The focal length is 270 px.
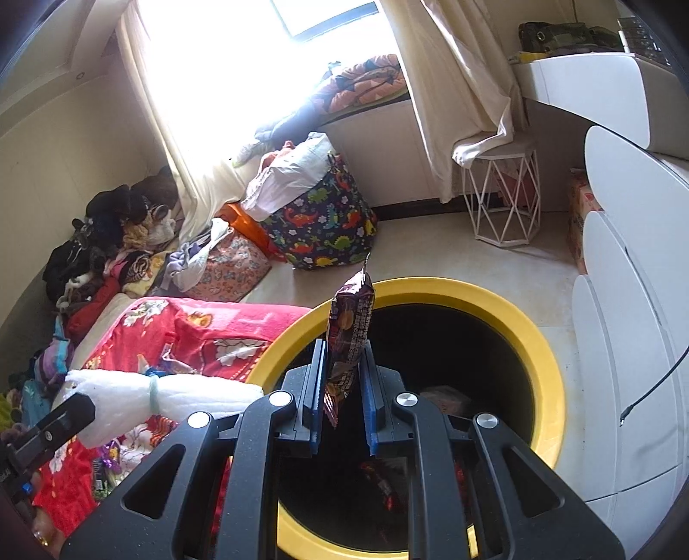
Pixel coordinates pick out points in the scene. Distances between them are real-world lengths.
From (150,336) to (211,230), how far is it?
3.810ft

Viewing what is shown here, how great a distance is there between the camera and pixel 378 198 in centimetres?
142.5

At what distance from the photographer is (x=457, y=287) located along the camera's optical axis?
23.8 centimetres

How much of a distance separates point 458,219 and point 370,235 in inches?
18.72

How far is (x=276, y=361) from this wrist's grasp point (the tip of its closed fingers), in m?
0.148

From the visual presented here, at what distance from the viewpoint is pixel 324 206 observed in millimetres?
1108

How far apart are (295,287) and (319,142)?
2.408 feet

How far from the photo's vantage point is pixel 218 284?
53.89 inches

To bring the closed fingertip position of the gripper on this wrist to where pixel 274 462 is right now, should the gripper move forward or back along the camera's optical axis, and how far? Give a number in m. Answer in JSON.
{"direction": "back", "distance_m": 0.070}

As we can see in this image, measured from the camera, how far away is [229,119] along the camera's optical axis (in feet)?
5.229

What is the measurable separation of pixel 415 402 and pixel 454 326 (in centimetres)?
19.2

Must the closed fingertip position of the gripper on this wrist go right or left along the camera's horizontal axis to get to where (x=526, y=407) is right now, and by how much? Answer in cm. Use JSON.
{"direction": "right", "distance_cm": 14.0}

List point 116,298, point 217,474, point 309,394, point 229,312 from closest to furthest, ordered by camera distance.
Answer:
point 217,474
point 309,394
point 229,312
point 116,298

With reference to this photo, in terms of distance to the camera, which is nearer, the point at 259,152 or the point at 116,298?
the point at 116,298

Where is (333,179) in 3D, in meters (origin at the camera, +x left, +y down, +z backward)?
(0.044, -0.454, -1.108)

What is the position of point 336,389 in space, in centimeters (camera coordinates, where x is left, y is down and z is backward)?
(0.3, 4.9, -11.3)

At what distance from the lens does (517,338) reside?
0.571ft

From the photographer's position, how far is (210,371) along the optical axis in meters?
0.304

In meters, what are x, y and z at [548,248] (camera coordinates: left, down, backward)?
(-0.856, -0.139, -0.847)

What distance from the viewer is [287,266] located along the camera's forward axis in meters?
1.565

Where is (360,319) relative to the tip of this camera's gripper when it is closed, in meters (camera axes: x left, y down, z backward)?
(-0.006, -0.021, 0.024)

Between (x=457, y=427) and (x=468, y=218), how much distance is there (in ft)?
4.398

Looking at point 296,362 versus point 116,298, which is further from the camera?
point 116,298

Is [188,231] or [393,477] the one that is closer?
[393,477]

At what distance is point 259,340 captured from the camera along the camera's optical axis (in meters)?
0.312

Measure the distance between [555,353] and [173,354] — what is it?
0.915 metres

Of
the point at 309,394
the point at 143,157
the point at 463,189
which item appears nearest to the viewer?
the point at 309,394
